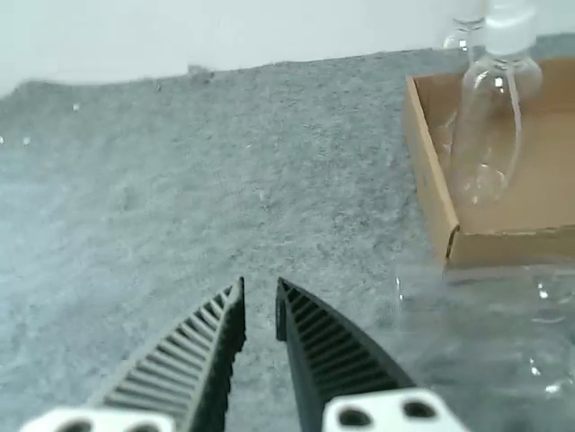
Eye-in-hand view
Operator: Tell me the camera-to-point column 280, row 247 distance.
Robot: 25.5 centimeters
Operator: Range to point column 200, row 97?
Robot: 34.8 centimeters
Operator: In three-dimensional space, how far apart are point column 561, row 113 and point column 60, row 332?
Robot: 35.8 centimeters
